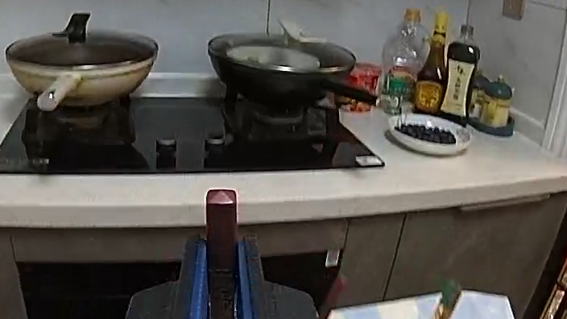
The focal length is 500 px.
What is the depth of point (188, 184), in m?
0.839
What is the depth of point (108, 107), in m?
1.059
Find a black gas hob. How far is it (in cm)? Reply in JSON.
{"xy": [137, 135], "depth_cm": 101.5}
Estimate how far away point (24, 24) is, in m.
1.202
